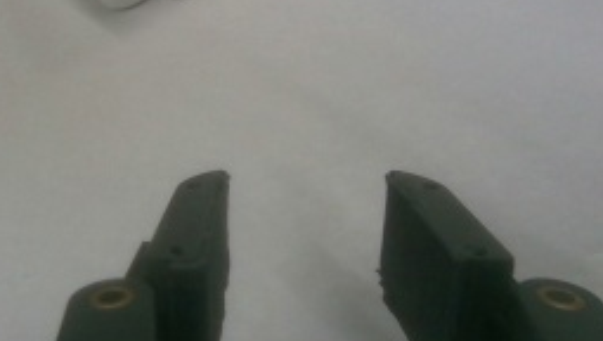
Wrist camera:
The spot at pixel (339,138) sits 6.2 inches from the camera.
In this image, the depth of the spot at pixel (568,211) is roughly 5.4 inches.
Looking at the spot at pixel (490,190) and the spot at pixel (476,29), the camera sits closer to the spot at pixel (490,190).
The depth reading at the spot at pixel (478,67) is 6.5 inches.
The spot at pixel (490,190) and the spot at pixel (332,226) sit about 1.7 inches from each other.
